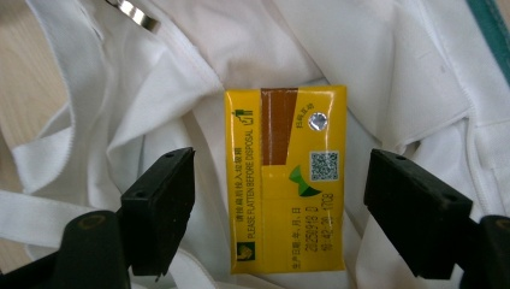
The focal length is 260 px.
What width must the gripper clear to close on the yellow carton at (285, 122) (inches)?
1.5 inches

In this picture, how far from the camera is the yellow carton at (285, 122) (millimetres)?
85 millimetres

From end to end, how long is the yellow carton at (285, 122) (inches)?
2.4 inches

